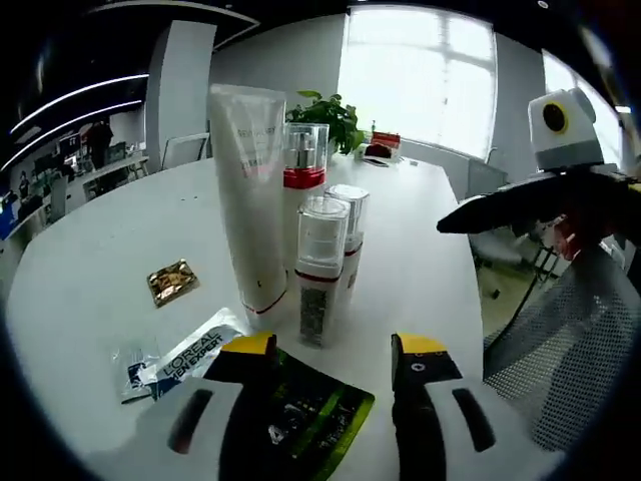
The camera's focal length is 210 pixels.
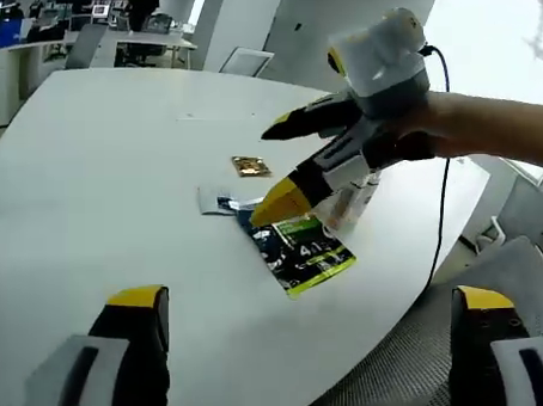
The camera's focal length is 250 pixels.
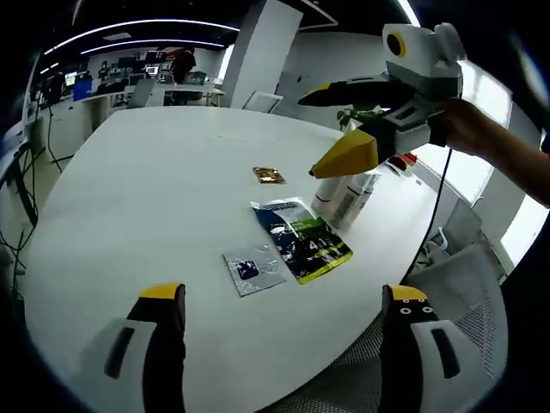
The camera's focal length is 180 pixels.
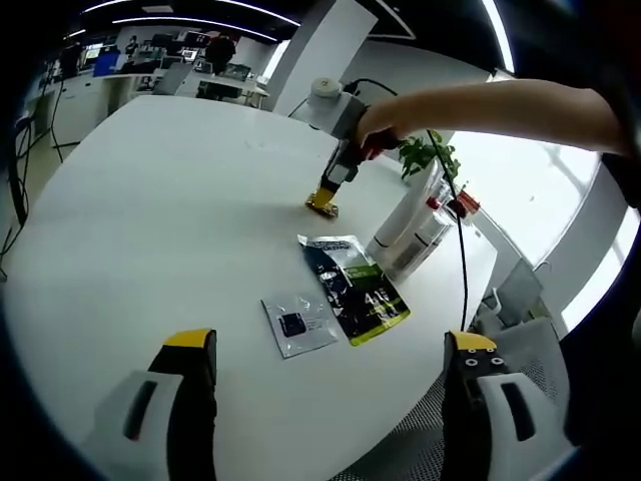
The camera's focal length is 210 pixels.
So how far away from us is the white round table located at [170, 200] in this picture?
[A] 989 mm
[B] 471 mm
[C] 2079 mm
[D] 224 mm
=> [D] 224 mm
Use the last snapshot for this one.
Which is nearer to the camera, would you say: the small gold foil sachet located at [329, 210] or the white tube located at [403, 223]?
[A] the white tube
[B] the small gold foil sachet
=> [A] the white tube
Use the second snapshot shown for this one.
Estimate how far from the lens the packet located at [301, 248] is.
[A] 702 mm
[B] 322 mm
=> [B] 322 mm
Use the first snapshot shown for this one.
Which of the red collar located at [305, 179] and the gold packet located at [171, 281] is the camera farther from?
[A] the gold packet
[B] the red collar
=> [A] the gold packet
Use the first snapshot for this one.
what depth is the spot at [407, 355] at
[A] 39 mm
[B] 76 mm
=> [B] 76 mm
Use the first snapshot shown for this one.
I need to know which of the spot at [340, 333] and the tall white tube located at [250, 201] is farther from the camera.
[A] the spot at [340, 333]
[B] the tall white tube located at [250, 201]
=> [A] the spot at [340, 333]
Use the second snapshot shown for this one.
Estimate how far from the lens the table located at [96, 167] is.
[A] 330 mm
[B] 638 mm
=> [A] 330 mm
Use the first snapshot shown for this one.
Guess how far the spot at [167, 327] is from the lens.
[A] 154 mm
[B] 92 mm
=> [A] 154 mm
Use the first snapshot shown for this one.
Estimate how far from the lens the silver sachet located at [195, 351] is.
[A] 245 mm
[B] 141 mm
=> [B] 141 mm
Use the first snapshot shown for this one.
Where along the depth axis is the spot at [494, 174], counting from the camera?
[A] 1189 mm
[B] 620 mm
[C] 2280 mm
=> [A] 1189 mm
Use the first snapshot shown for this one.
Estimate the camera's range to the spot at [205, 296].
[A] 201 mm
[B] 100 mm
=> [A] 201 mm
